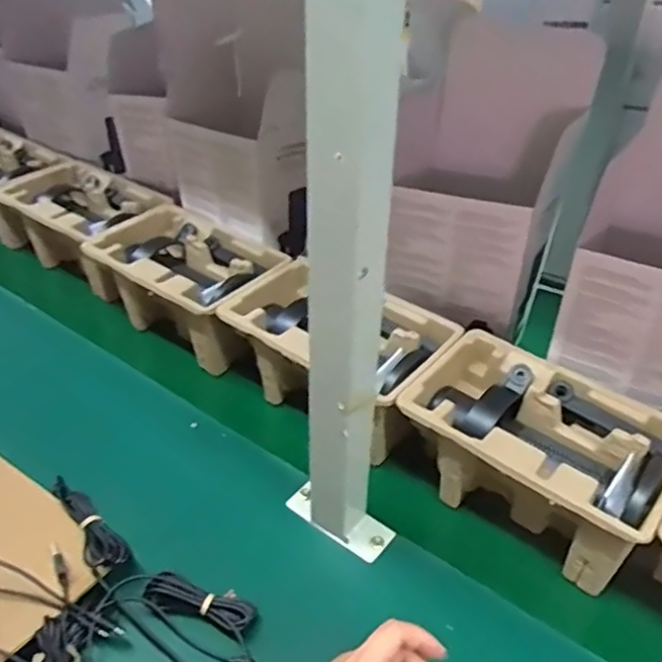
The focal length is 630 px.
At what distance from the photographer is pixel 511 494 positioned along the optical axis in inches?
22.33

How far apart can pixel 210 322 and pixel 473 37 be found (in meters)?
0.500

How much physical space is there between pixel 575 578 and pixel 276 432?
36.9 centimetres

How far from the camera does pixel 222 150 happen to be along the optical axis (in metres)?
0.754

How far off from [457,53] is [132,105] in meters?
0.439

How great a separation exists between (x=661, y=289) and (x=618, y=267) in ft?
0.129

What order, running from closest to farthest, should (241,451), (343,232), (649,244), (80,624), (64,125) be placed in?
(343,232)
(80,624)
(649,244)
(241,451)
(64,125)

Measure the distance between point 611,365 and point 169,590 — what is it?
1.441 feet

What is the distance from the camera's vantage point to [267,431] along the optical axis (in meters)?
0.767

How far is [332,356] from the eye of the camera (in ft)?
1.431

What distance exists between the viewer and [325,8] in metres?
0.315

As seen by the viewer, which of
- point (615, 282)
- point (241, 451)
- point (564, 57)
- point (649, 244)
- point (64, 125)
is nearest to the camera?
point (615, 282)

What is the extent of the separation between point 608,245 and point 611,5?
31.0 centimetres

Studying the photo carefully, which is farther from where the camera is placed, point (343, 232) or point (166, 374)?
point (166, 374)

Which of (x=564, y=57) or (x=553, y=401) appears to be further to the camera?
(x=564, y=57)

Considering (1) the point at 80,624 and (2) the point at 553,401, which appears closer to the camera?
(1) the point at 80,624

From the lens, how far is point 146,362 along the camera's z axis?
0.809 metres

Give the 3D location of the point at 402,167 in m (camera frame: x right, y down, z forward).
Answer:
(0.081, -0.186, 0.713)

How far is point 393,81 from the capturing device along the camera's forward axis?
340mm

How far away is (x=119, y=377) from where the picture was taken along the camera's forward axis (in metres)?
0.848

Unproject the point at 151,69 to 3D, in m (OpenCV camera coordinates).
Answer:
(-0.250, -0.363, 0.879)

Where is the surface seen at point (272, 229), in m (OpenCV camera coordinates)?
(-0.072, -0.125, 0.779)

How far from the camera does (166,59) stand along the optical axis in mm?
885
